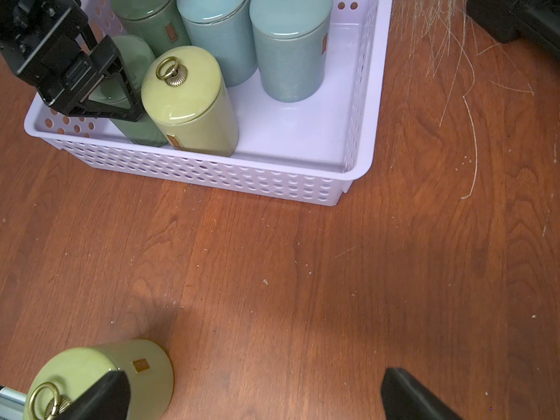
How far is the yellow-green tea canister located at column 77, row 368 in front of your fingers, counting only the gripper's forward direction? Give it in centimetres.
6.7 cm
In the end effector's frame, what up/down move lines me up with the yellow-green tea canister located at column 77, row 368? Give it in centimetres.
Down: 7.7 cm
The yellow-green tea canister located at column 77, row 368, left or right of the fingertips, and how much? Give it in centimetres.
Left: 12.9 cm
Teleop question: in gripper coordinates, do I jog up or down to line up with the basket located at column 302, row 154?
Up
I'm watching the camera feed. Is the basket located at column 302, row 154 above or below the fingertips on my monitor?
Above
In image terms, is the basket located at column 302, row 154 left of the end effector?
Nope
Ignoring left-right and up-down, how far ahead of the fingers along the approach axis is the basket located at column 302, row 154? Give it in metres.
0.247 m
